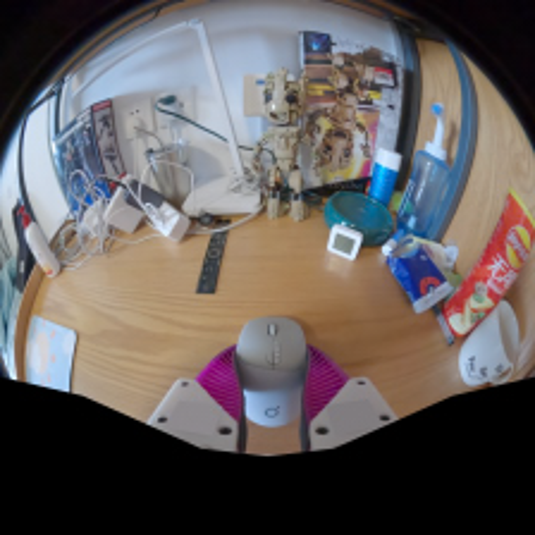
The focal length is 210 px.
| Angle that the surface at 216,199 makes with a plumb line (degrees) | 87 |
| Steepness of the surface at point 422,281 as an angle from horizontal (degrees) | 14 |
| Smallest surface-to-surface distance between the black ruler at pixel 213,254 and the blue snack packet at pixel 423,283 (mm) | 235 |
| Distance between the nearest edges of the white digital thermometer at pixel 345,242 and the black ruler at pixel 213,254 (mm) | 152 |
